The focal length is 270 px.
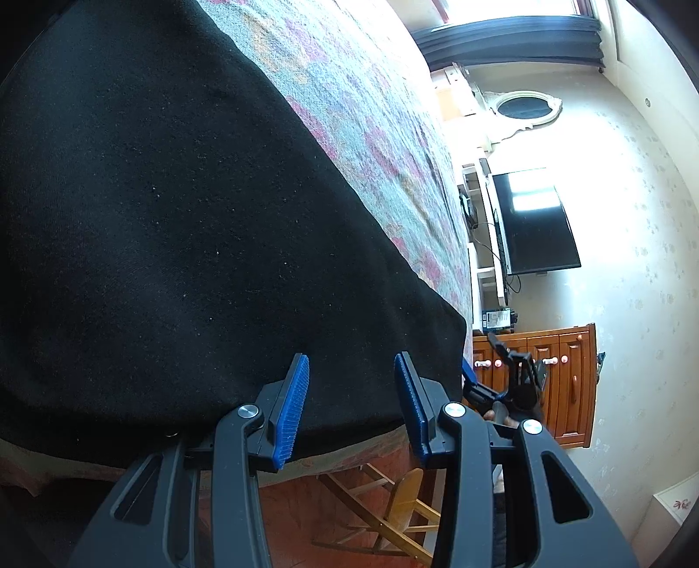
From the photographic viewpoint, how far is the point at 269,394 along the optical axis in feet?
0.290

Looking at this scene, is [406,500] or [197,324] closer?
[197,324]

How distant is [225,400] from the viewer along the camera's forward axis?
8.1 centimetres

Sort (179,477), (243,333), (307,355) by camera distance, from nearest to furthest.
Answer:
(179,477) < (243,333) < (307,355)

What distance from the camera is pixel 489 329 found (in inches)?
57.20

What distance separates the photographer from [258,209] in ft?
0.354

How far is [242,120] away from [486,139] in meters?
2.473

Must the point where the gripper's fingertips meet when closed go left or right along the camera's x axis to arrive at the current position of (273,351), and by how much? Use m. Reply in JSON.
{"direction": "left", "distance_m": 0.033}

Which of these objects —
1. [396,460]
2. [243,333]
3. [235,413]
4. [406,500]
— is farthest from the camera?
[396,460]

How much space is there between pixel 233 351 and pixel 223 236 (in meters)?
0.044

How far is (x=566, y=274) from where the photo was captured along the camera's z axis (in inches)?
54.84

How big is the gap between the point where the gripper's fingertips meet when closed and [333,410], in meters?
0.034

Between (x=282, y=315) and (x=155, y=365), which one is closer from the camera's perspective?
(x=155, y=365)

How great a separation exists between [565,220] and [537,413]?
165.4 centimetres

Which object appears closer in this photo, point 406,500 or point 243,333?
point 243,333

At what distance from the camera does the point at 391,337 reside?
199 mm

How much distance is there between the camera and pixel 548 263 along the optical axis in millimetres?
1292

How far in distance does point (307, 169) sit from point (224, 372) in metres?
0.110

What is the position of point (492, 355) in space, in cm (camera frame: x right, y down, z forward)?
(74.3, 33.4, 123.7)

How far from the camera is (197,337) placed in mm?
80

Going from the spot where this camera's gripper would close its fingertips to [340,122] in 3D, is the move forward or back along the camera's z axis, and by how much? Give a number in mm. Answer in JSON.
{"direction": "forward", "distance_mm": 68}

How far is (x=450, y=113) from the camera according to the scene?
70.93 inches

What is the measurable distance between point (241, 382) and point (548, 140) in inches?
109.52

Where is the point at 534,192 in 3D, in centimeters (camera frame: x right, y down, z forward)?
(131.9, -70.9, 148.3)

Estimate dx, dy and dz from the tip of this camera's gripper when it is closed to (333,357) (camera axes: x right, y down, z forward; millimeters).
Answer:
(-10, 2, 13)

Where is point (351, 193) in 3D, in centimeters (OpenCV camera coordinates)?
(0.1, -6.5, 17.1)

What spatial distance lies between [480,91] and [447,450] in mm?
3276
